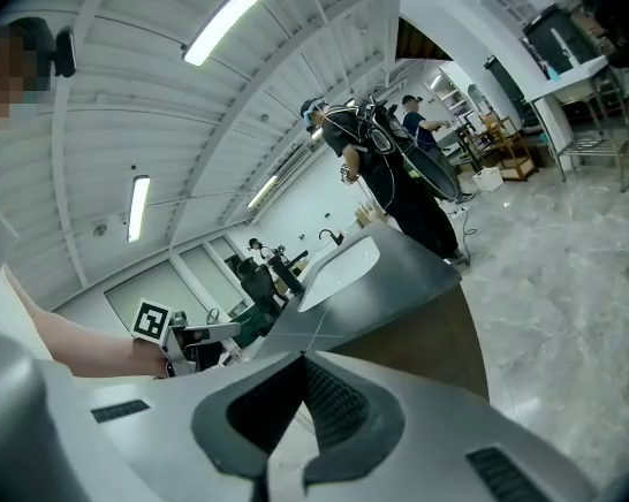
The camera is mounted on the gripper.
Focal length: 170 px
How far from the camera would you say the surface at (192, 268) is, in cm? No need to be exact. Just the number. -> 351
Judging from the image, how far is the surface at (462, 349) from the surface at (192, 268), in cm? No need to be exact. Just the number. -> 450
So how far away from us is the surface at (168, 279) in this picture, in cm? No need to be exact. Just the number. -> 294
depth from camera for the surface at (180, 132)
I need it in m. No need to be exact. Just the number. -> 1.56
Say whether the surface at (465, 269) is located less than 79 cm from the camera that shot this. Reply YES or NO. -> NO.
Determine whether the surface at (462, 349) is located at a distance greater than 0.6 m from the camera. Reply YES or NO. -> NO.
